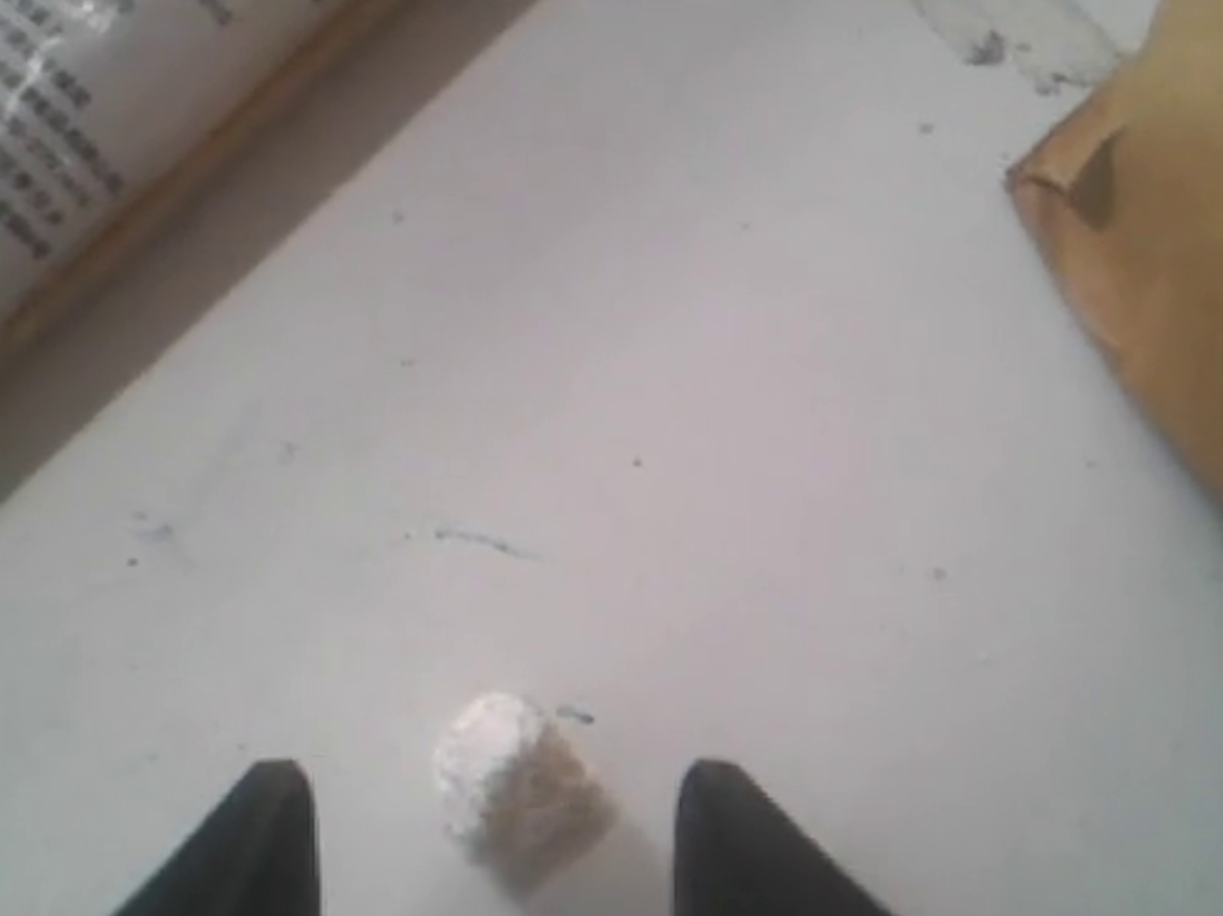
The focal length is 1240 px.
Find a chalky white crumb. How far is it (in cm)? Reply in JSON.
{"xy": [522, 781], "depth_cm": 14.2}
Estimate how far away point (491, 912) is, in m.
0.148
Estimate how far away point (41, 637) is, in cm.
16.2
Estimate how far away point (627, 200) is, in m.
0.182
